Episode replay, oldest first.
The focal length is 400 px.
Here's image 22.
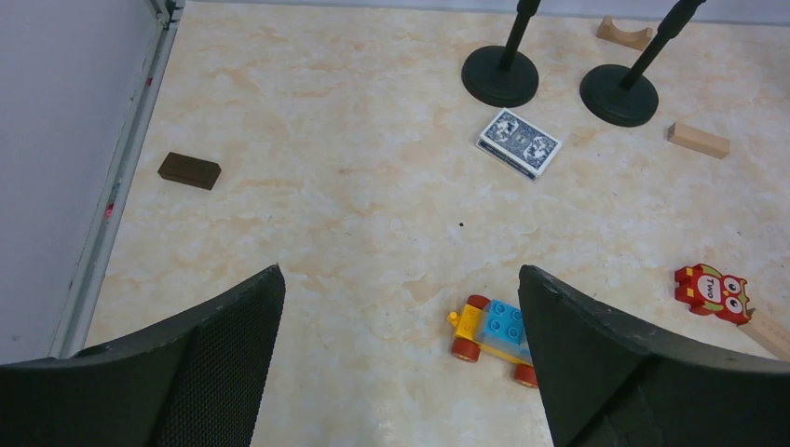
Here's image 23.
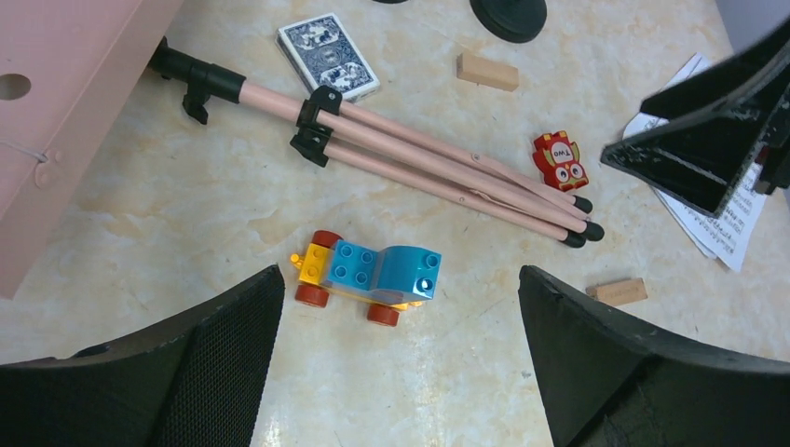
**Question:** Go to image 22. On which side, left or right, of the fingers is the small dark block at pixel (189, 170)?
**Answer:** left

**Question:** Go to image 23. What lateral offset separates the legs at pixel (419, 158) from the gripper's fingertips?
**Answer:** 0.016m to the right, approximately.

